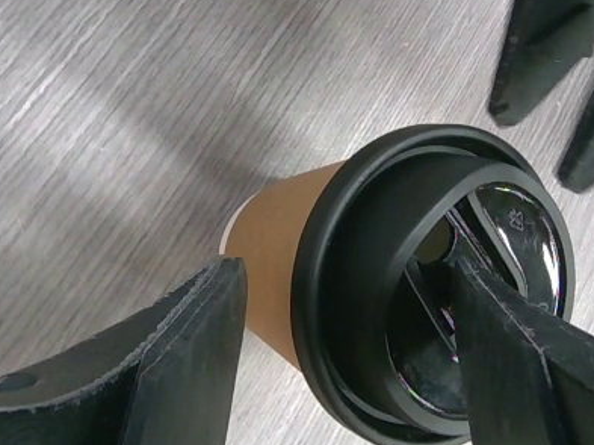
Estimate the distance that separates the lid at (389, 288) and point (59, 261).
Answer: 123 millimetres.
Is point (0, 432) in front of the lid at (389, 288), as seen from the camera?
Answer: Yes.
how far is it point (498, 259) to point (464, 76)
Answer: 164 millimetres.
i need the depth for point (498, 259)
Answer: 148 millimetres.
Camera distance of point (105, 356)?
Answer: 89 millimetres.
Find the distance between point (563, 338) and point (0, 432).
Answer: 75 millimetres.
Can you tell how far point (464, 76) is from the camera?
Answer: 287 millimetres.
